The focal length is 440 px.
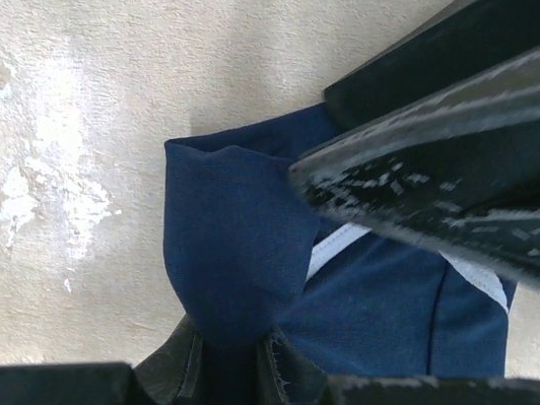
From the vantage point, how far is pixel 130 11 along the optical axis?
0.121 metres

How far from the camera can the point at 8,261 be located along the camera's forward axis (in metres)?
0.138

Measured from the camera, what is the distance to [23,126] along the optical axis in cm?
12.6

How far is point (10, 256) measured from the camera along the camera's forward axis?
13.8 cm

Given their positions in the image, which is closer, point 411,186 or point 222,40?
point 411,186

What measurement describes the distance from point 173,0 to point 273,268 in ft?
0.258

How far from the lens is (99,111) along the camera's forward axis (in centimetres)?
12.8

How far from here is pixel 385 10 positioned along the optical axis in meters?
0.130

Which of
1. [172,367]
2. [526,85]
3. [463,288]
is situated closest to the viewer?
[526,85]

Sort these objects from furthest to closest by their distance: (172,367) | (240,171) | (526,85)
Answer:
(240,171) > (172,367) > (526,85)

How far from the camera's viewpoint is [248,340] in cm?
11.4

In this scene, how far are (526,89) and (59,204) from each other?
0.411ft

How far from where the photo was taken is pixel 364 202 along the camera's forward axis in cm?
9.5

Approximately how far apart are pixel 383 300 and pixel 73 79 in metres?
0.122

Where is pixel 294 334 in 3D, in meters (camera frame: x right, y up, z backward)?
(0.008, -0.046, -0.153)

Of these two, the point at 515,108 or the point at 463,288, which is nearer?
the point at 515,108

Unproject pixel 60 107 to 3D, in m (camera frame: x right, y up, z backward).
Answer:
(-0.062, 0.028, -0.126)

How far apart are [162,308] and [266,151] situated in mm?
66

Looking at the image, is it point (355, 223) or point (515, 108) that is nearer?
point (515, 108)

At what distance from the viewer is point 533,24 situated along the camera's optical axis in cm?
10.5

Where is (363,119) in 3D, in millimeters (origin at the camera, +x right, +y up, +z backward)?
(26, 24, -128)

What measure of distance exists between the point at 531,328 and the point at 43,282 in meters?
0.179

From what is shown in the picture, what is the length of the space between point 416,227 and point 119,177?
8.8cm
